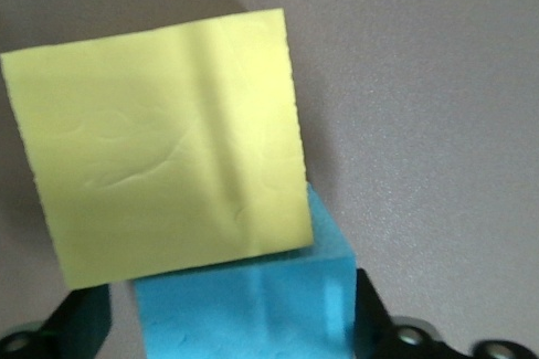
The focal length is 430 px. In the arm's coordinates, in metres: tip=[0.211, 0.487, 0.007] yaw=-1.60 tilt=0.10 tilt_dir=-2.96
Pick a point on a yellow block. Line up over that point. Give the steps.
Yellow block: at (160, 134)
Going straight down, the gripper lands at: (227, 277)
Gap right in the image ≈ -0.012 m
Gap up in the image ≈ 0.070 m
Image right, in the arm's axes = (cos(yaw), sin(yaw)) = (cos(-1.60), sin(-1.60)) = (-0.029, -1.000)
Image up, in the arm's axes = (-sin(yaw), cos(yaw)) = (1.000, -0.029)
Move = gap right × image right + gap up × image up = -0.012 × (-0.029, -1.000) + 0.070 × (1.000, -0.029) = (0.070, 0.010) m
Target = tip + move = (0.211, 0.487) + (0.070, 0.010) = (0.281, 0.497) m
Length of the move = √(0.070² + 0.010²) = 0.071 m
Lined up to begin with (within 0.02 m)? 0.071 ≥ 0.02, so no
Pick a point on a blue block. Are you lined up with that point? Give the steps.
Blue block: at (266, 319)
Going straight down, the gripper lands at: (227, 277)
Gap right in the image ≈ 0.013 m
Gap up in the image ≈ 0.015 m, ignoring height (the point only appears below the landing spot because of the viewpoint)
Image right, in the arm's axes = (cos(yaw), sin(yaw)) = (cos(-1.60), sin(-1.60)) = (-0.029, -1.000)
Image up, in the arm's axes = (-sin(yaw), cos(yaw)) = (1.000, -0.029)
Move = gap right × image right + gap up × image up = 0.013 × (-0.029, -1.000) + 0.015 × (1.000, -0.029) = (0.015, -0.013) m
Target = tip + move = (0.211, 0.487) + (0.015, -0.013) = (0.226, 0.474) m
Length of the move = √(0.015² + (-0.013)²) = 0.01985 m
Lined up (within 0.02 m)? 0.01985 < 0.02, so yes
